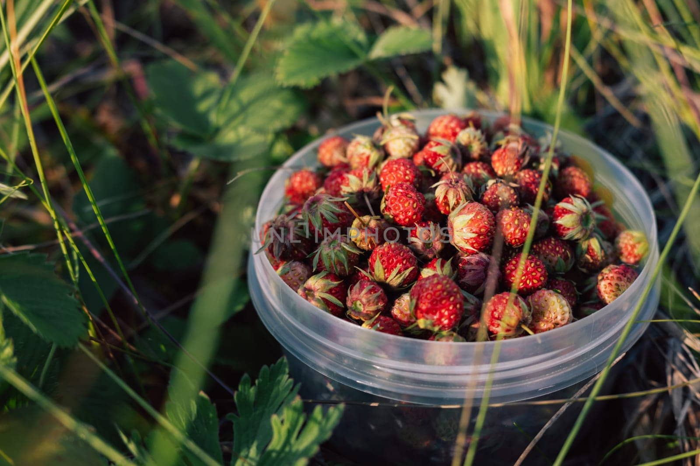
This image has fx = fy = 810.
the pile of berries z-depth (cm): 23.6
3D dist the wild strawberry at pixel <437, 303> to the green leaf at pixel <320, 52> (cm): 14.4
the wild strawberry at pixel <437, 303> or the green leaf at pixel <320, 52> farther away: green leaf
depth at the pale unripe strawberry at pixel <614, 282> (cm): 23.6
the translucent plastic bucket range from camera (cm): 21.9
farther of the point at <46, 283> and the point at <450, 36>: point at <450, 36>
the point at <584, 336> observed depth (cm): 22.6
